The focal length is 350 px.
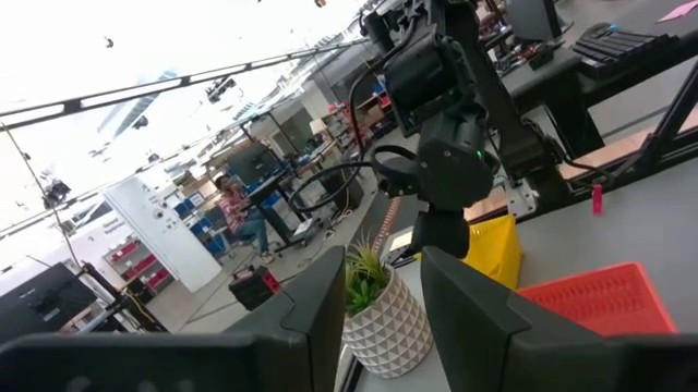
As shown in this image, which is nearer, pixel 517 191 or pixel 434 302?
pixel 434 302

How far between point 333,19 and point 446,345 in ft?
18.114

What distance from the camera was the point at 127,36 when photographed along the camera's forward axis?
3.396 m

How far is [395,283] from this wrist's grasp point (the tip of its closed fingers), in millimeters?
432

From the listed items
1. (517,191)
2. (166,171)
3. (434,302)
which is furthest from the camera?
(166,171)

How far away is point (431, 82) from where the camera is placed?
337mm

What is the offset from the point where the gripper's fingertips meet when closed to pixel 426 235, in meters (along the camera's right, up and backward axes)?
(0.069, -0.020, -0.266)

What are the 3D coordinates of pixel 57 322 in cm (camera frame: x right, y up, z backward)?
(-211.7, -88.9, -250.8)

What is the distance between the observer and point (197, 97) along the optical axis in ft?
15.910

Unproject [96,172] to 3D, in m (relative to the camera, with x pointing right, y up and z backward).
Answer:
(-3.198, 0.334, -4.374)

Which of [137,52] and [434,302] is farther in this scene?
[137,52]

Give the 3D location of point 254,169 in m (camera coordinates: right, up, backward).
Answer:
(-1.112, 0.342, -4.033)

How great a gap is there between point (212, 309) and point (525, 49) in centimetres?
412.0

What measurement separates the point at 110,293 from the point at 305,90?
3.595 metres

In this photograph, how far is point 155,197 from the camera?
15.637ft

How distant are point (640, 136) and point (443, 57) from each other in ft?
1.774

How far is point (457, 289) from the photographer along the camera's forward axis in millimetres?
77

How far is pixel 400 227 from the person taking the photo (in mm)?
2919

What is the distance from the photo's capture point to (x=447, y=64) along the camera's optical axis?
326mm

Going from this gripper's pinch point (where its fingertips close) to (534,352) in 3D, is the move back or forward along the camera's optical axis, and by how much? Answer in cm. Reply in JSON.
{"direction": "back", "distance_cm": 5.9}

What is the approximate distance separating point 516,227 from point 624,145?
0.247 m

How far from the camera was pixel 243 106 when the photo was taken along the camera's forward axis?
5.031m

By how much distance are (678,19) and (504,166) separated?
68.1cm

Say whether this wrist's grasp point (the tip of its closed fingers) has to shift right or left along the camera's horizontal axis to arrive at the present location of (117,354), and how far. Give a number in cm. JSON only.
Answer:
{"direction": "left", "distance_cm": 3.4}

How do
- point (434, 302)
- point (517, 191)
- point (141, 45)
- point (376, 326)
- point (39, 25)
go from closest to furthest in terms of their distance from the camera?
point (434, 302)
point (376, 326)
point (517, 191)
point (39, 25)
point (141, 45)

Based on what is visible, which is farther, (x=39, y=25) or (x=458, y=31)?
(x=39, y=25)

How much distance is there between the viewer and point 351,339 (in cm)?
51.9
